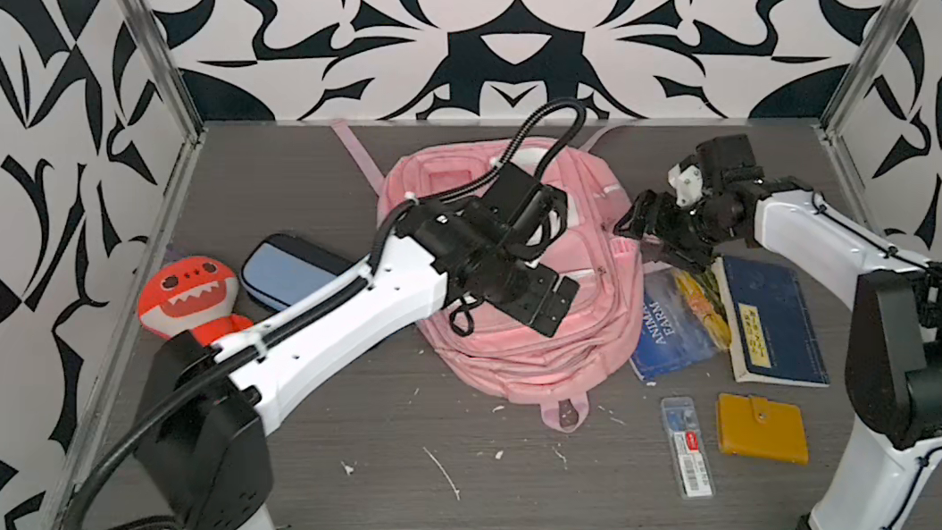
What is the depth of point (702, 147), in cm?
82.9
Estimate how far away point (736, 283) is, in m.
0.983
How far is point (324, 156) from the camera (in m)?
1.219
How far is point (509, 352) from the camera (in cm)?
90.1
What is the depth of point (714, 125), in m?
1.284
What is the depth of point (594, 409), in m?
0.896
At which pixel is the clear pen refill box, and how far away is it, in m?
(686, 442), 0.855 m
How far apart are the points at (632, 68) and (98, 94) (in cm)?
86.5
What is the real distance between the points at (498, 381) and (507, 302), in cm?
19.4
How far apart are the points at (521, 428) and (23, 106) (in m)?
0.744
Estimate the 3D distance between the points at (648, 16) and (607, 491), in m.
0.730
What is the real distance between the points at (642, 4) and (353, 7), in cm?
47.4
